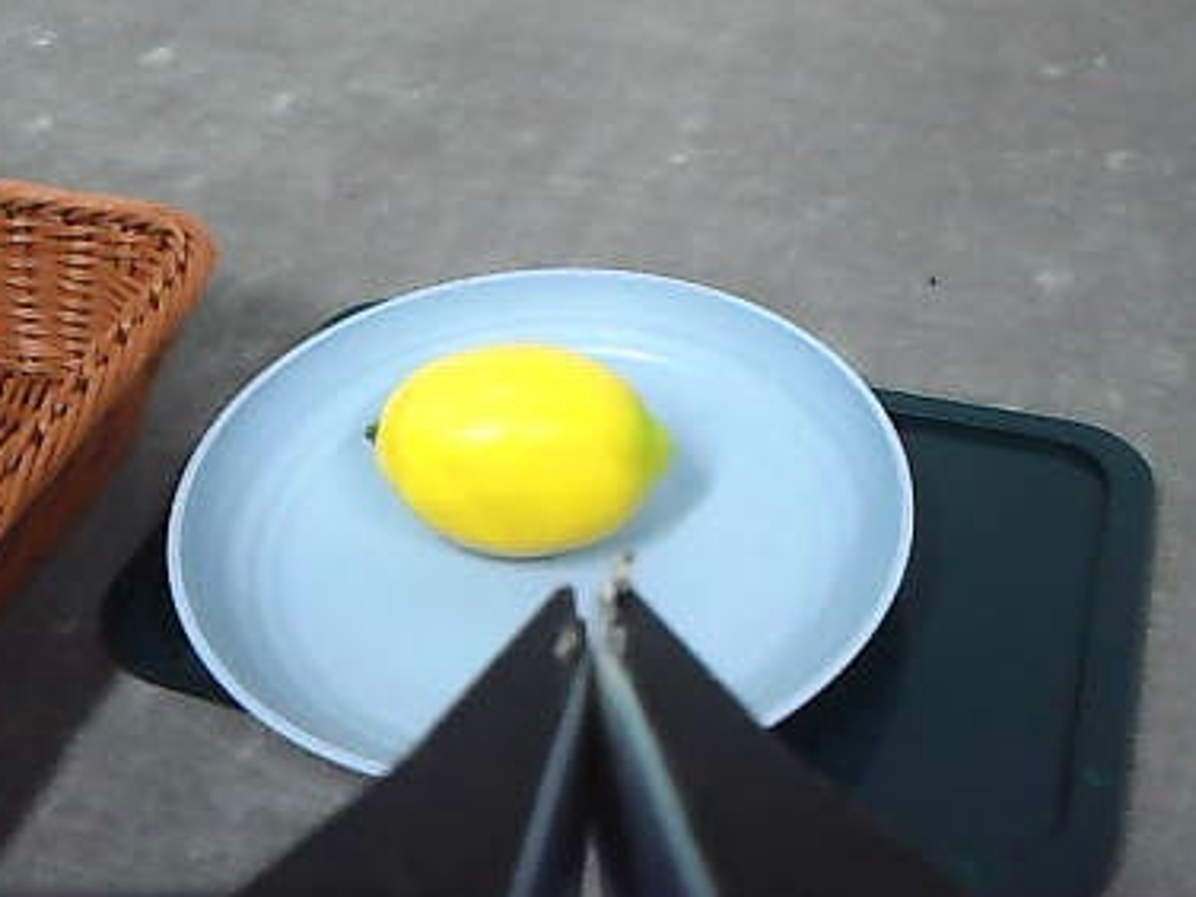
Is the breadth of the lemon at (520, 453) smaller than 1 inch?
no
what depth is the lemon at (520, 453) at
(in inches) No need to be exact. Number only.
14
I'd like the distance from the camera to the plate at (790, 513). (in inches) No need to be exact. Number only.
16
